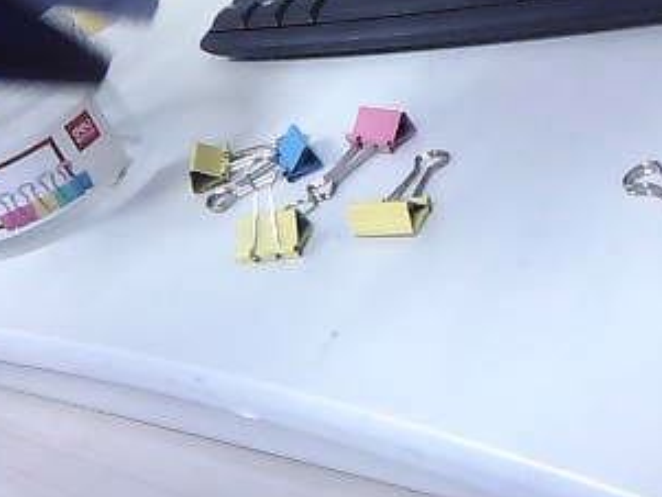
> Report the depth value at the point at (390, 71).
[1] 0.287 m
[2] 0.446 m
[2] 0.446 m
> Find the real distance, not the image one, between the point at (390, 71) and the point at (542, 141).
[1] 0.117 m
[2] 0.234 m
[1] 0.117 m
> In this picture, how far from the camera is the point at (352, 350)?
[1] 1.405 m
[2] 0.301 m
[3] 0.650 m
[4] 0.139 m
[2] 0.301 m
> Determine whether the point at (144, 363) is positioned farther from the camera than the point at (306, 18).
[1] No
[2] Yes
[1] No
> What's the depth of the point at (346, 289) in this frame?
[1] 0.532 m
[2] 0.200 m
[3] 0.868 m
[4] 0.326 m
[4] 0.326 m
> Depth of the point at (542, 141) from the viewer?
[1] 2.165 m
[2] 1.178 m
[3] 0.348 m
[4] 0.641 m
[3] 0.348 m
